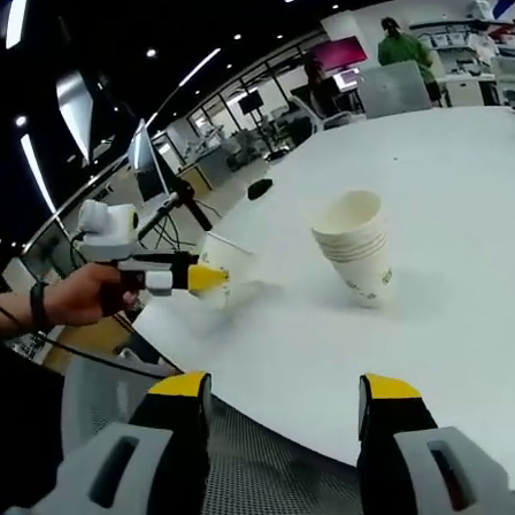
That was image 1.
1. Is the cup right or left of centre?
right
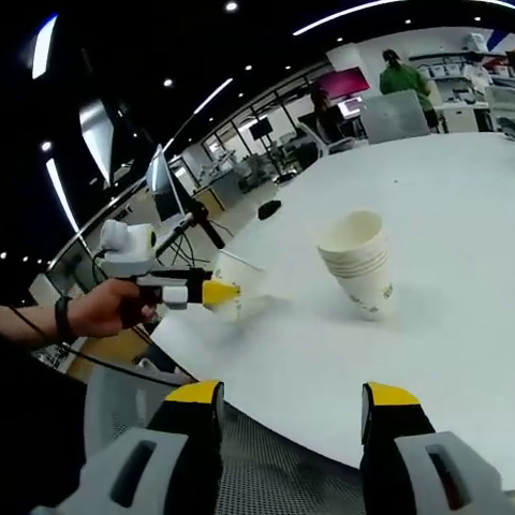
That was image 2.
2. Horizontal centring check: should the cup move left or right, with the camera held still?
left
